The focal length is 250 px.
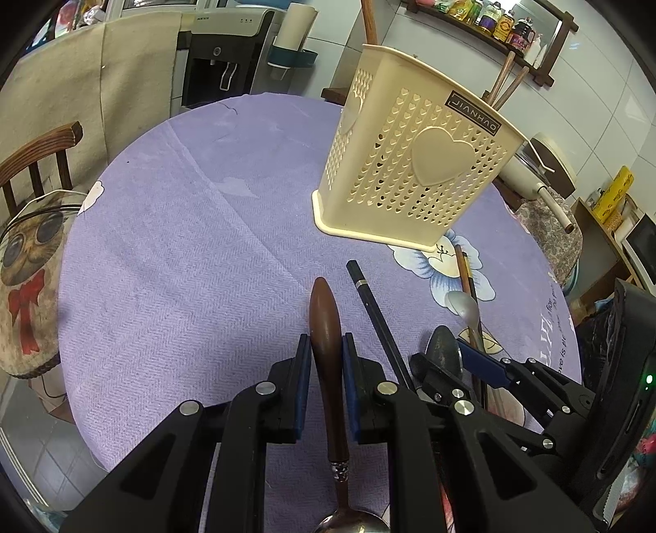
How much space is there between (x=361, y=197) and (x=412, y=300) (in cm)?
9.3

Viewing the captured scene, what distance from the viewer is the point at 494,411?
153 millimetres

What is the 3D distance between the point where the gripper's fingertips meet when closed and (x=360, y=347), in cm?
3.7

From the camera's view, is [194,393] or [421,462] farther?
[194,393]

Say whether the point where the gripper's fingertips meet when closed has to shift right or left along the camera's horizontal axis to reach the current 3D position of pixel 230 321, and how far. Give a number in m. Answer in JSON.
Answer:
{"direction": "left", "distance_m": 0.058}

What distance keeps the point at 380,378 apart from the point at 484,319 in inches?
7.43

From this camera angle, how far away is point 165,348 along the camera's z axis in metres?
0.12

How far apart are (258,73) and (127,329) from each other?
2.701 ft

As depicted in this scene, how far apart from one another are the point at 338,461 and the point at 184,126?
0.40 metres

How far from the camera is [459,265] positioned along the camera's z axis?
25.1 cm

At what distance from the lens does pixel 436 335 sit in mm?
160

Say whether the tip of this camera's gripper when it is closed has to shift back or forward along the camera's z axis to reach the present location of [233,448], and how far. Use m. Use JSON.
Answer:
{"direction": "back", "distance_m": 0.080}

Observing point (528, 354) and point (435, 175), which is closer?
point (435, 175)

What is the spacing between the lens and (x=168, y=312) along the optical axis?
130 millimetres

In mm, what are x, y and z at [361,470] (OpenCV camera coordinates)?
(19, 108, 109)

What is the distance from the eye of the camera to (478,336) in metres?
0.19

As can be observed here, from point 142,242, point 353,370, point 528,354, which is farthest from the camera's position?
point 528,354

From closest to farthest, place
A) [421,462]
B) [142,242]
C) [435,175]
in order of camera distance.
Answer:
[421,462] < [142,242] < [435,175]

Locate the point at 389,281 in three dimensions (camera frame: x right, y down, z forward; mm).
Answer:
(51, 4, 205)

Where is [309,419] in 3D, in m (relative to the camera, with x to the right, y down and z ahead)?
(-0.010, 0.078, 0.121)

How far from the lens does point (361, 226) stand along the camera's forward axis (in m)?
0.22

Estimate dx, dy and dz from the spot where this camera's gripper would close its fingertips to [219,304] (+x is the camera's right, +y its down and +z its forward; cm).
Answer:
(-6.6, -1.8, 1.5)

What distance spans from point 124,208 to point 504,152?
0.32 metres

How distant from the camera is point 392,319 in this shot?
18.1 cm

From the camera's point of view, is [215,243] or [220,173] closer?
[215,243]

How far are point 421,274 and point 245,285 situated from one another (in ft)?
0.51

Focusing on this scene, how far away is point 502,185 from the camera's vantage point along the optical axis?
670 millimetres
